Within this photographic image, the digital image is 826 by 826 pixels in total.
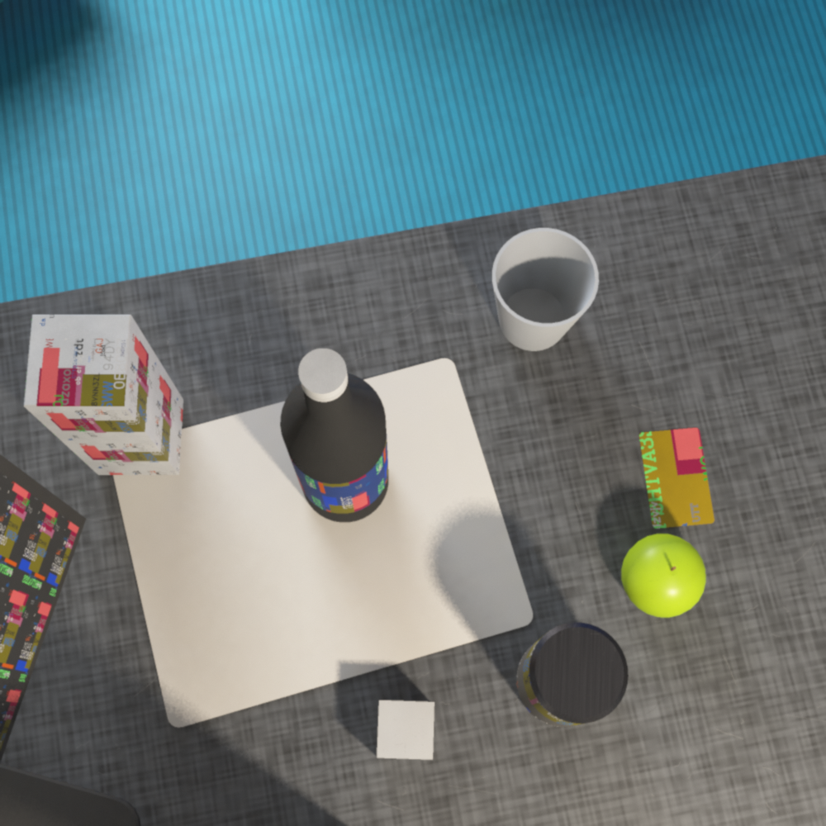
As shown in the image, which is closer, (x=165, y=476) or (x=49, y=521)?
(x=49, y=521)

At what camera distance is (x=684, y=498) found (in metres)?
1.021

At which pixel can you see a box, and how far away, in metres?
[104,393], 0.822 metres

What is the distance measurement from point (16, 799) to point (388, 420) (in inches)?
17.10

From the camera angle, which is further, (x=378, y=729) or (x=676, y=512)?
(x=676, y=512)

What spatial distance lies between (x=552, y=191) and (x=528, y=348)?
0.787 metres

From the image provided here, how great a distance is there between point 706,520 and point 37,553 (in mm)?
556

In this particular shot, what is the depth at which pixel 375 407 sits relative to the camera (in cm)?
83.1

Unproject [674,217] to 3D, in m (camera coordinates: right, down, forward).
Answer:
(0.244, -0.182, 1.096)

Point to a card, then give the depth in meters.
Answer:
(676, 477), 1.026 meters

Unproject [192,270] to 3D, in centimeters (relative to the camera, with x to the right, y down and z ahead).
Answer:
(-20.2, -13.1, 107.7)

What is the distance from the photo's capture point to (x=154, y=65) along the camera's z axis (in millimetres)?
1836

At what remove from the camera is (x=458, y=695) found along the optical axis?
0.973 metres

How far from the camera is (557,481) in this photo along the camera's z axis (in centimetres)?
102.5

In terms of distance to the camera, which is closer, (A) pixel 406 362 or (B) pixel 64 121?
(A) pixel 406 362

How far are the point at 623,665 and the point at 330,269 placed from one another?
1.459 ft

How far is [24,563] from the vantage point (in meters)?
0.758

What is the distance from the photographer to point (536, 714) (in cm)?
93.8

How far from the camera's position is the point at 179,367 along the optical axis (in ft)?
3.448
